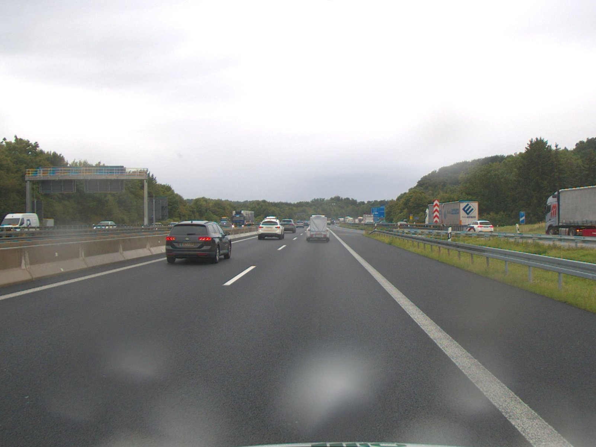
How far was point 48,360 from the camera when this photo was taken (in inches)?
264

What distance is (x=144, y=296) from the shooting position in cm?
1221

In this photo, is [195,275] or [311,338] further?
[195,275]

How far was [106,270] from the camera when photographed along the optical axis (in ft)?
59.8

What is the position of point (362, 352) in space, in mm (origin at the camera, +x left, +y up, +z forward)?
(-760, -1459, 7103)

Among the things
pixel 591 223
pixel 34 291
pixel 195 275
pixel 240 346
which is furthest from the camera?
pixel 591 223

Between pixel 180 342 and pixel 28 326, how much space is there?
105 inches

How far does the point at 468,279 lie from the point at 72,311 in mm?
10257

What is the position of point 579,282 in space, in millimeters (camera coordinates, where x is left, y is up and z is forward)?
(-7203, -1436, 15090)

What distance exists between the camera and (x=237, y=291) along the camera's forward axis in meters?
13.1

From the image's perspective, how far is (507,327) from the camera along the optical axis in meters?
8.74

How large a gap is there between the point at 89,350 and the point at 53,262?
10329 mm

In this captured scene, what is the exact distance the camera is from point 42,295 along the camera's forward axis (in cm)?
1225

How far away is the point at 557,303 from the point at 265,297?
5.69m

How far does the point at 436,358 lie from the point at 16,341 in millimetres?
5269

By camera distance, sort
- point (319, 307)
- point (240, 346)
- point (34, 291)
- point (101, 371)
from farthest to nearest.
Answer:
point (34, 291) → point (319, 307) → point (240, 346) → point (101, 371)

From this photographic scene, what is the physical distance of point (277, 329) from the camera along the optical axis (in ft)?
28.3

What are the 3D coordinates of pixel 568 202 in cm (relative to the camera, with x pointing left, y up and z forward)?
(-2253, 170, 4903)

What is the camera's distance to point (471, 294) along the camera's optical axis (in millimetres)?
12696

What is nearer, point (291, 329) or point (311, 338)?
point (311, 338)

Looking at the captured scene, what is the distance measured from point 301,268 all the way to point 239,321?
10.3m

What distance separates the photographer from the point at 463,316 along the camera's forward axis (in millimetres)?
9831
